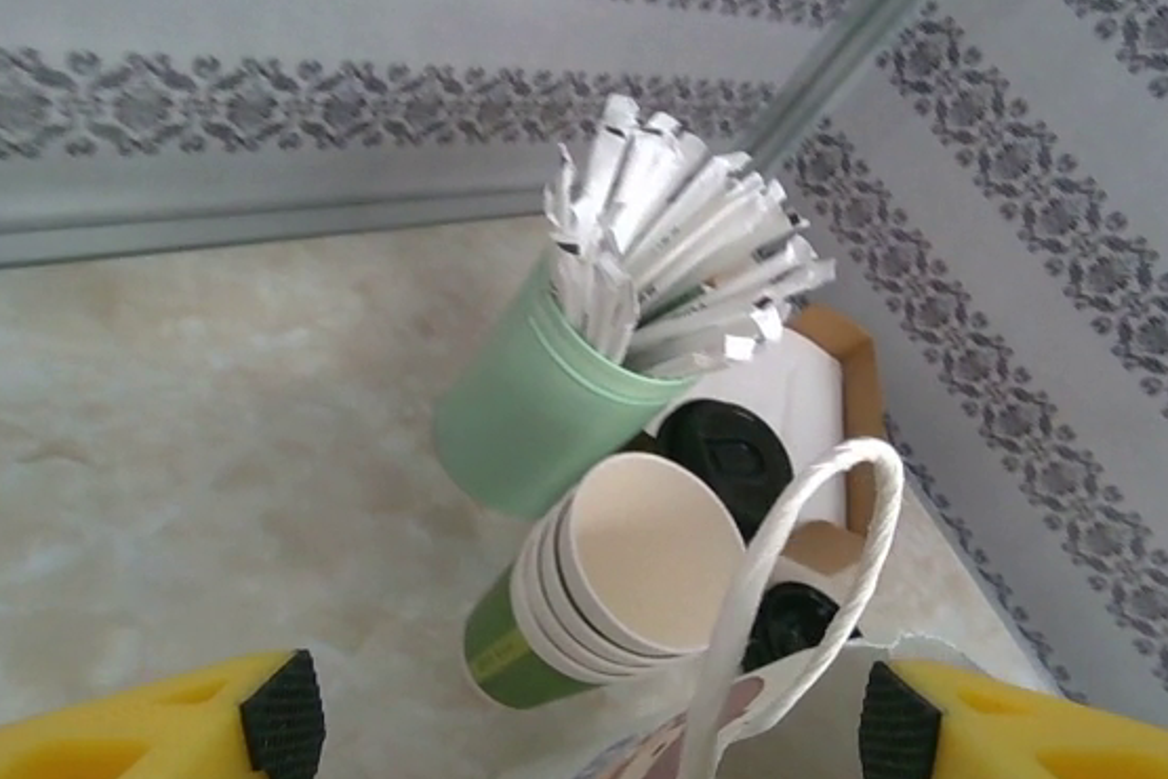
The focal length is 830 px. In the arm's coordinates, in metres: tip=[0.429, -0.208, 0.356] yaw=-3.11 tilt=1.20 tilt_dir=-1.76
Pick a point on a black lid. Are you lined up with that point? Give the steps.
Black lid: at (718, 441)
Spot straight below the gripper: below the image
Error right in the image ≈ 0.195 m
Error up in the image ≈ 0.235 m
Image right, in the arm's axes = (cos(yaw), sin(yaw)) = (cos(-3.11), sin(-3.11)) = (-1.000, -0.032)
Image up, in the arm's axes = (-sin(yaw), cos(yaw)) = (0.032, -1.000)
Move = error right * image right + error up * image up = 0.195 * (-1.000, -0.032) + 0.235 * (0.032, -1.000) = (-0.187, -0.241) m
New position = tip + move = (0.429, -0.208) + (-0.187, -0.241) = (0.242, -0.449) m
Length of the move = sqrt((-0.187)^2 + (-0.241)^2) = 0.305 m
Lined up (within 0.02 m)? 0.305 >= 0.02, so no
